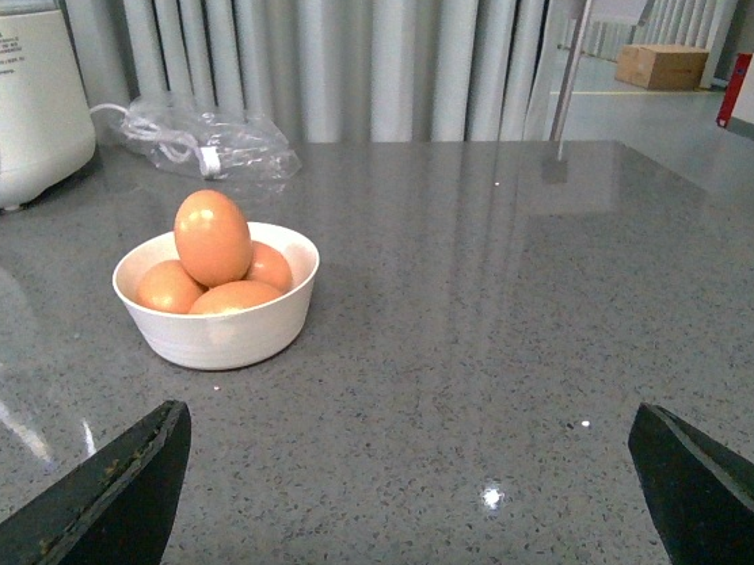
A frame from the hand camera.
the bowl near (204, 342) horizontal side vs hand ... left
the egg near (210, 229) left or right of hand ... left
